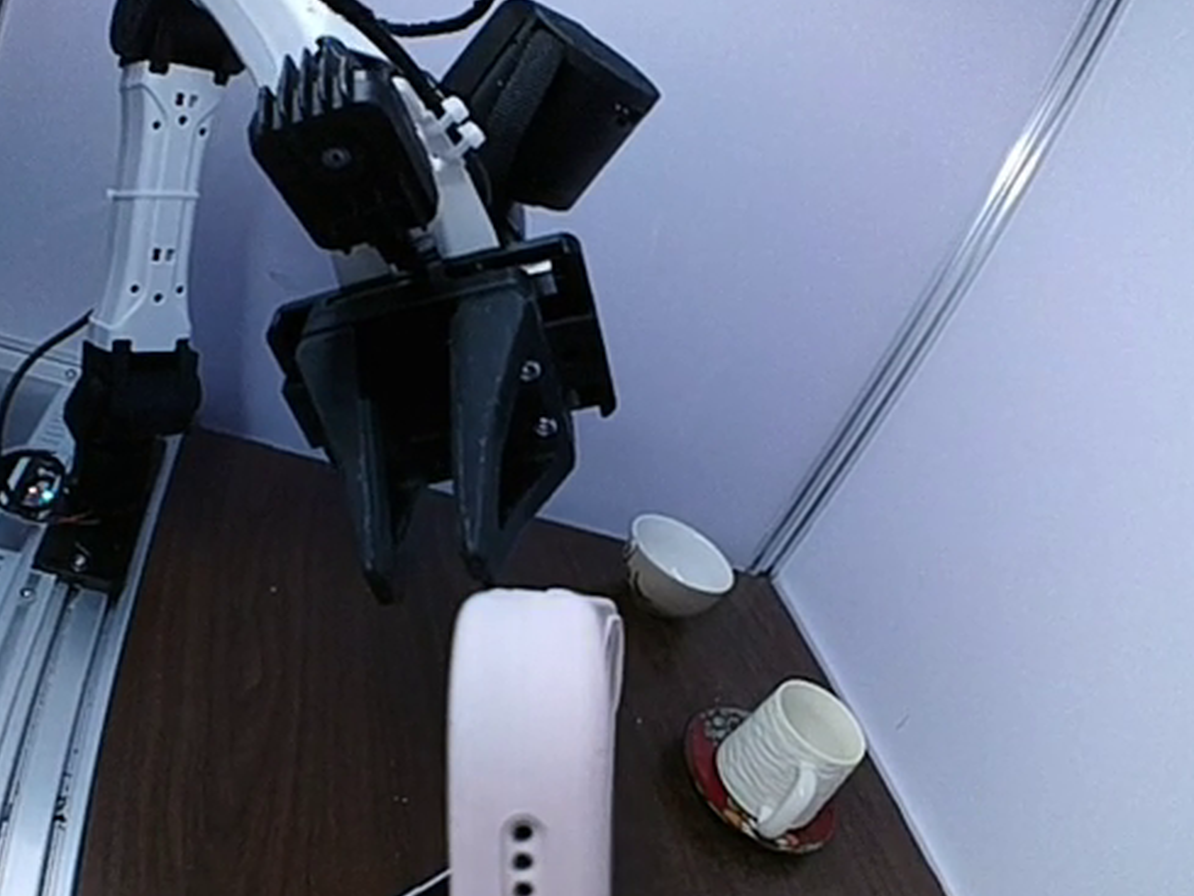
(1) The small white bowl seen at column 675, row 560 is the target. Does the case seen at column 533, row 770 need to go farther from the camera or closer to it to reach it? Pick one.
1. farther
2. closer
Solution: 1. farther
(2) Is the 20 centimetres opening of the gripper wide enough for the small white bowl seen at column 675, row 560?
1. No
2. Yes
Solution: 2. Yes
